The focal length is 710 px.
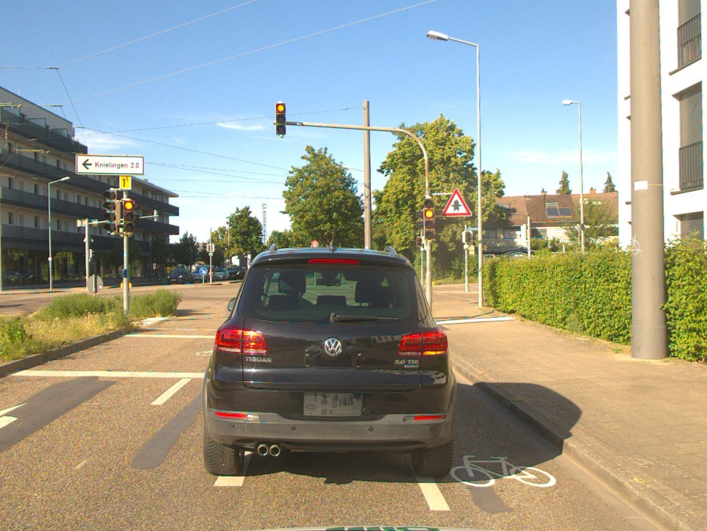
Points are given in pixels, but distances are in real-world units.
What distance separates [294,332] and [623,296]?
9.47m

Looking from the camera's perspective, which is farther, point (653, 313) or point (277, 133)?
point (277, 133)

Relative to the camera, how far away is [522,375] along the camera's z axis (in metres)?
9.51

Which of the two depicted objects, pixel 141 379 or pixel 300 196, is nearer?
pixel 141 379

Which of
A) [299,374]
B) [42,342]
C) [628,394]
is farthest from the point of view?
[42,342]

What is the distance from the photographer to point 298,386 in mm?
4630

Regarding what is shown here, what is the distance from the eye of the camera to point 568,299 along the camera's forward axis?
593 inches

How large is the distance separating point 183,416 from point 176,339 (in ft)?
26.0

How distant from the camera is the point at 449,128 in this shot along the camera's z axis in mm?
51722

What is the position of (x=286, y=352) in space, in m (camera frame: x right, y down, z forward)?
(-0.44, 0.54, 4.68)

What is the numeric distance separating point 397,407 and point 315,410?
53cm

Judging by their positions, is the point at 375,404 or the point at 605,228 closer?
the point at 375,404

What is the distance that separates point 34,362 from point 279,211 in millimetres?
59373

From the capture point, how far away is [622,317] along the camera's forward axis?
42.1 feet

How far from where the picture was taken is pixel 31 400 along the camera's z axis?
7999 millimetres

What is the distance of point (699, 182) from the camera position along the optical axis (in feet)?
56.1

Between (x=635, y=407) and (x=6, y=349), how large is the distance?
9105mm

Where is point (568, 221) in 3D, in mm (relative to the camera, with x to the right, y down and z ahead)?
(21824, -4190, 72490)

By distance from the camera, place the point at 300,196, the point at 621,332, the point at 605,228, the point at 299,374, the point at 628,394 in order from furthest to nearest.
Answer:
the point at 300,196
the point at 605,228
the point at 621,332
the point at 628,394
the point at 299,374

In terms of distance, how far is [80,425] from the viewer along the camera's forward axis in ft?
22.6

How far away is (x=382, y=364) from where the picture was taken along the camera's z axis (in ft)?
15.4

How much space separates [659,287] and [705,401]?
361 cm

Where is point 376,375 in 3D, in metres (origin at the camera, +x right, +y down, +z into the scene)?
(0.15, 0.68, 4.65)
